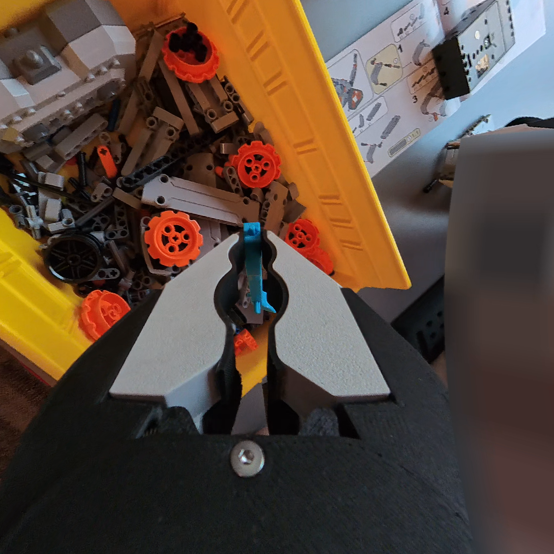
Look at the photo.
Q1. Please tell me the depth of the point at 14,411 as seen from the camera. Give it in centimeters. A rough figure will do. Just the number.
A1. 82

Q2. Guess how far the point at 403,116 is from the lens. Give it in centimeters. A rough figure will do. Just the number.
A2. 32

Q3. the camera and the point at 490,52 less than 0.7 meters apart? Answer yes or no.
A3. Yes

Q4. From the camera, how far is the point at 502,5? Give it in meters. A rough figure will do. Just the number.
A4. 0.30

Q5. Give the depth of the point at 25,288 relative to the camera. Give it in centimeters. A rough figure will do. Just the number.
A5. 15

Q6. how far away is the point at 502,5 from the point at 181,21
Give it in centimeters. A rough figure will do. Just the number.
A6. 34

